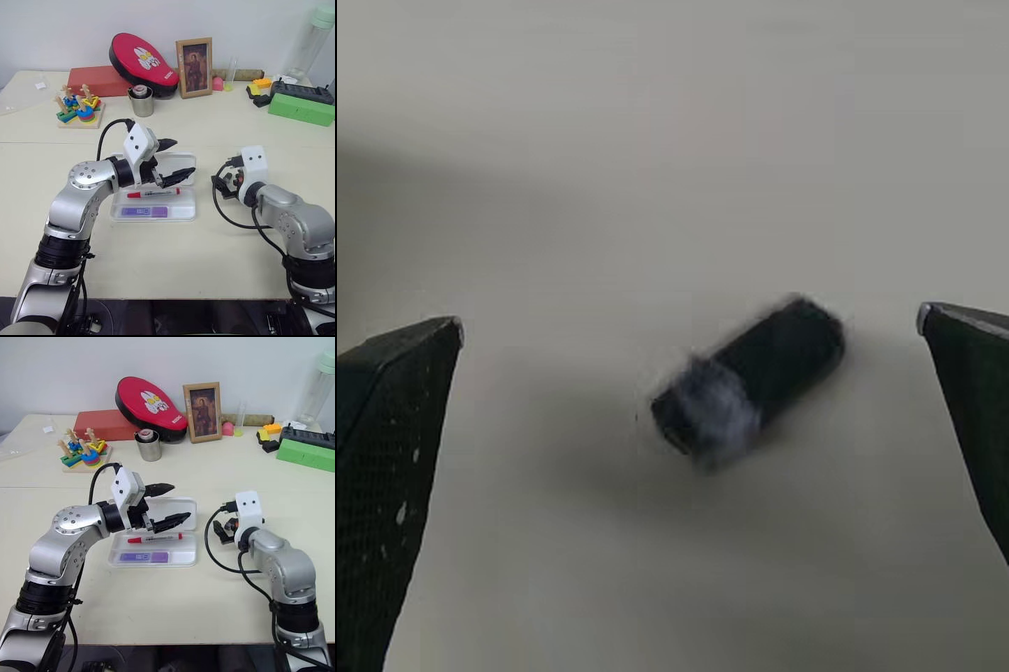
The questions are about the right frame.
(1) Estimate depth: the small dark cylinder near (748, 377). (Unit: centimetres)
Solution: 12.2
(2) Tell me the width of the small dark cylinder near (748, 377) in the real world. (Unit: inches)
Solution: 0.7
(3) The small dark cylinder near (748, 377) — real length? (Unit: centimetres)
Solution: 3.8
